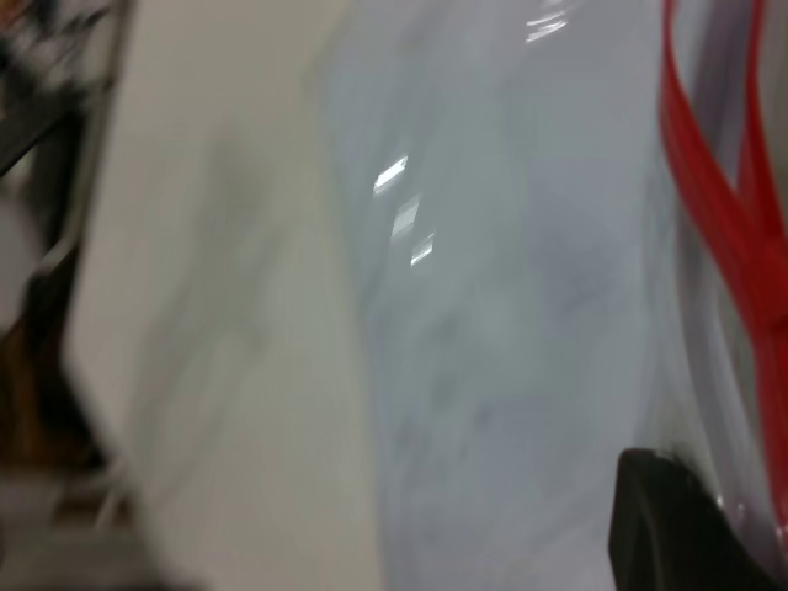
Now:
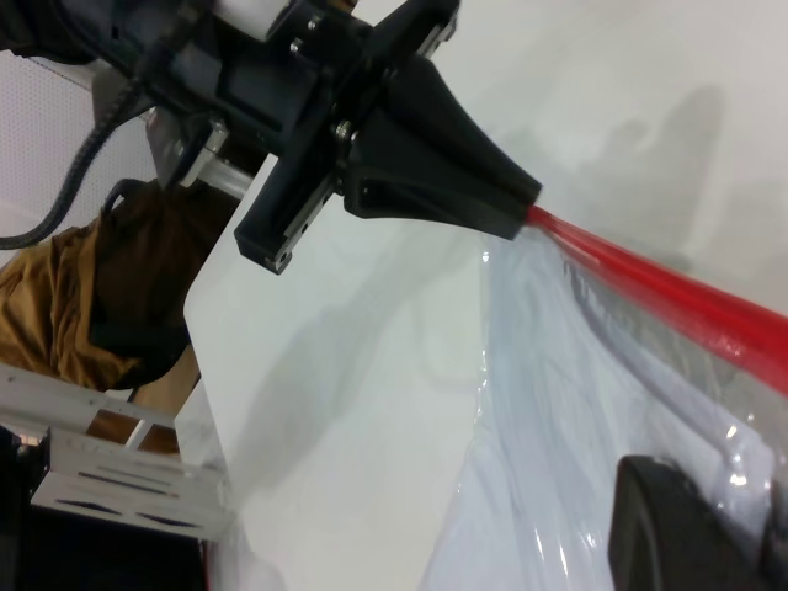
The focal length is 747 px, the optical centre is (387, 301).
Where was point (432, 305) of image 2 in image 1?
[268, 224]
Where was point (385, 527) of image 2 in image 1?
[271, 496]
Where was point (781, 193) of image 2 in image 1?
out of view
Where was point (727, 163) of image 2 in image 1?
out of view
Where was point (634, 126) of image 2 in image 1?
out of view
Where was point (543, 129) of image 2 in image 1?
out of view
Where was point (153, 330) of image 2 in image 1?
hidden
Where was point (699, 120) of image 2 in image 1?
out of view
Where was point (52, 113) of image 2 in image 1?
out of view
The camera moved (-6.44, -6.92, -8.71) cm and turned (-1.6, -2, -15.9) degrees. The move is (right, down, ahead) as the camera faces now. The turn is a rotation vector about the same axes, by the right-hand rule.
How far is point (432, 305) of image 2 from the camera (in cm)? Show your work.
Same point in image 1: (268, 224)
Lens distortion: small
Without the rotation = (268, 224) rotated by (1.6, 2, 15.9) degrees = (322, 177)
Shift in y = 177 − 305 = -128 px
Pixels from centre = 177 − 301 = -124 px
Depth = (focal length × move down − pixels from centre × move ahead) / shift = (747 × (-6.92) − (-124) × (-8.71)) / (-128) = (-5169.24 − 1080.04) / (-128) = -6249.28 / (-128) = 48.8 cm
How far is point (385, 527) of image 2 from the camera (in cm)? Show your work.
Same point in image 1: (271, 496)
Lens distortion: small
Without the rotation = (271, 496) rotated by (1.6, 2, 15.9) degrees = (252, 438)
Shift in x = 252 − 385 = -133 px
Pixels from centre = 252 − 387 = -135 px
Depth = (focal length × move right − pixels from centre × move ahead) / shift = (747 × (-6.44) − (-135) × (-8.71)) / (-133) = (-4810.68 − 1175.85) / (-133) = -5986.53 / (-133) = 45.0 cm
